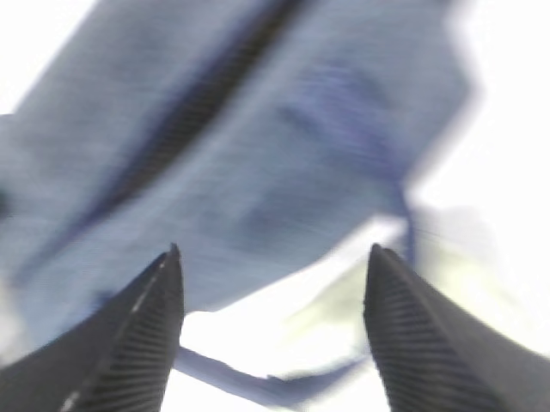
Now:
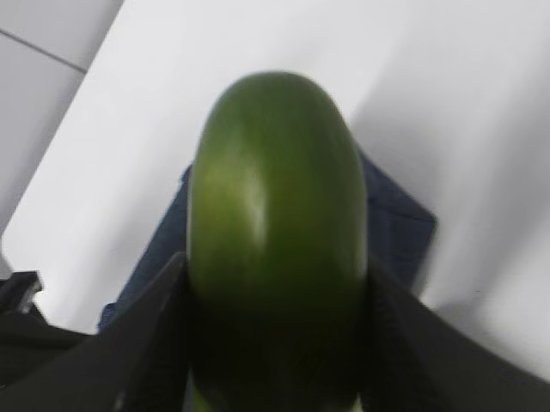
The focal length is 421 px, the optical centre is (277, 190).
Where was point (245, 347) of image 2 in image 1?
moved
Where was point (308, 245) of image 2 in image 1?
moved
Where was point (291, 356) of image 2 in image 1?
moved
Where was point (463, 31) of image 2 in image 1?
out of view
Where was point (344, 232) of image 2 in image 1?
moved
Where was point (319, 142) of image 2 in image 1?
moved
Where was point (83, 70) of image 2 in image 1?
out of view
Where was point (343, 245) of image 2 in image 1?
moved
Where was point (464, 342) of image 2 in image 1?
on the gripper
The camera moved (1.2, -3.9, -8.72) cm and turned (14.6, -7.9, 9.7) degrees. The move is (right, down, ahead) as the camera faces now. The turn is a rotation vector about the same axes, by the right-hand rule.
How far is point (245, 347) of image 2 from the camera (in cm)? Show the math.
Match in image 1: it moved, so can't triangulate
Estimated depth ≈ 8.9 cm
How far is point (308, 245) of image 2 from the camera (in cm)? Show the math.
Match in image 1: it moved, so can't triangulate
Estimated depth ≈ 8.5 cm
